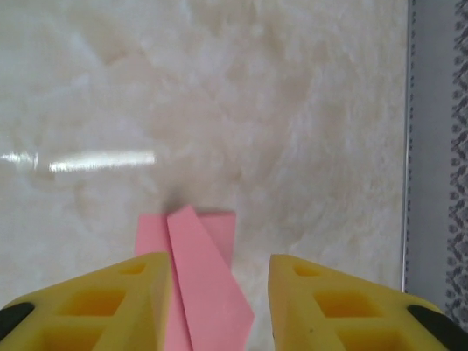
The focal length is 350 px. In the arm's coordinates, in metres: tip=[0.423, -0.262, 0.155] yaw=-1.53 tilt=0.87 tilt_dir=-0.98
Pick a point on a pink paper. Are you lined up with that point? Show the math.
Pink paper: at (151, 237)
Going straight down, the gripper lands at: (43, 197)
Error right in the image ≈ 0.071 m
Error up in the image ≈ -0.038 m
Image right, in the arm's axes = (cos(yaw), sin(yaw)) = (cos(-1.53), sin(-1.53)) = (0.041, -0.999)
Image up, in the arm's axes = (-sin(yaw), cos(yaw)) = (0.999, 0.041)
Move = error right × image right + error up × image up = 0.071 × (0.041, -0.999) + (-0.038) × (0.999, 0.041) = (-0.035, -0.072) m
New position = tip + move = (0.423, -0.262) + (-0.035, -0.072) = (0.388, -0.334) m
Length of the move = √((-0.035)² + (-0.072)²) = 0.080 m
Lined up (within 0.02 m)? 0.080 ≥ 0.02, so no
